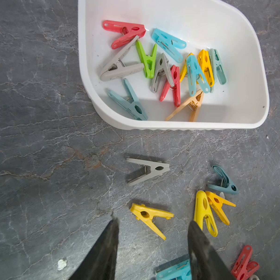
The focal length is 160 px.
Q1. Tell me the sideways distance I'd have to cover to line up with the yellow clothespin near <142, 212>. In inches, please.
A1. 0.4 in left

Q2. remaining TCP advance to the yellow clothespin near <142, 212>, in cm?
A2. 6.7 cm

